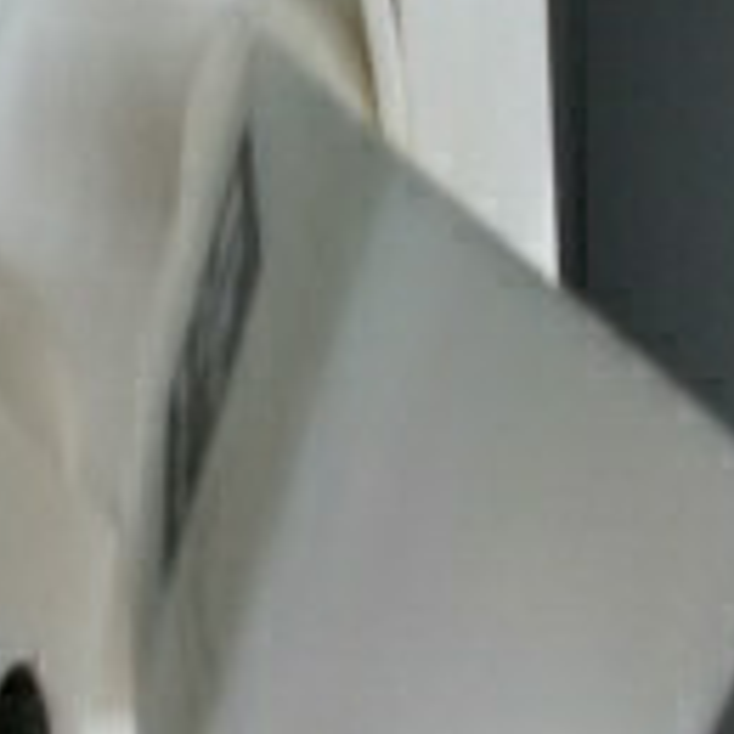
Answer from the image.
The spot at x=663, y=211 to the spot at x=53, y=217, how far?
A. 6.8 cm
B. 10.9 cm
B.
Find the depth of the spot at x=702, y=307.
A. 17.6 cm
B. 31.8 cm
A.
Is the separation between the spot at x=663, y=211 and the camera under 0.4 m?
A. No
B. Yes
B.
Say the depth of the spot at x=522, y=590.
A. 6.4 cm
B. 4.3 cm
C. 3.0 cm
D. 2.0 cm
A.
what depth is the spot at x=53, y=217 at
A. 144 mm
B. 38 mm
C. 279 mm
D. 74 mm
A.
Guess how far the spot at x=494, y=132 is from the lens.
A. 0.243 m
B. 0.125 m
B.
